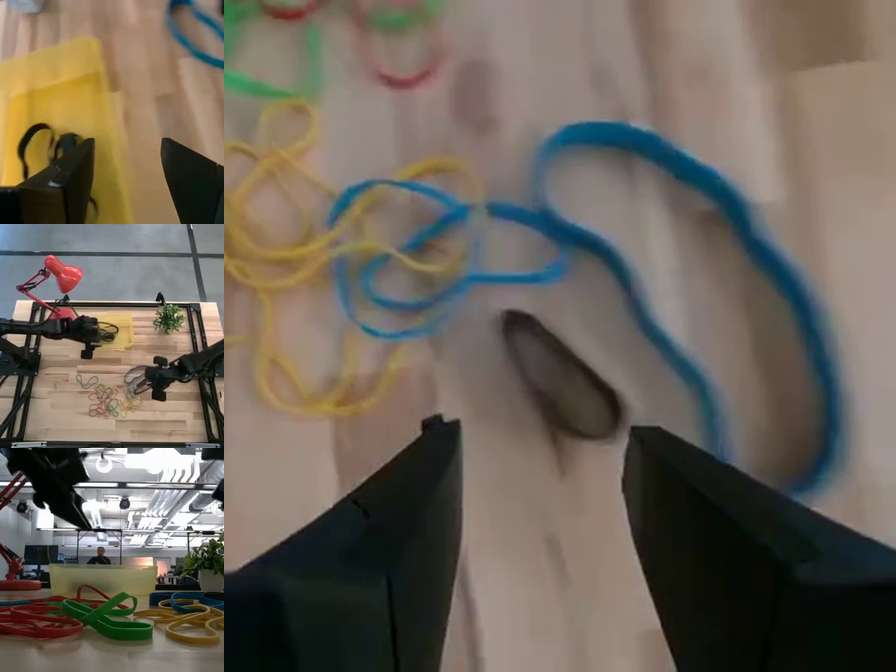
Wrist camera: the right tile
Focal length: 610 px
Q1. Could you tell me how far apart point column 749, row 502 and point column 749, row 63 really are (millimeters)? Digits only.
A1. 209

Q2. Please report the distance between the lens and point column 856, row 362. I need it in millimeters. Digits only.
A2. 226

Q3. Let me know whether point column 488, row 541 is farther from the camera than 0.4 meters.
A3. no

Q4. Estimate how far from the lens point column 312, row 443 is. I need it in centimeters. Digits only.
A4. 21.0

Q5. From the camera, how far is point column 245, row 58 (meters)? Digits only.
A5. 0.224

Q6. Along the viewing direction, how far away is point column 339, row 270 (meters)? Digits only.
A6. 0.217

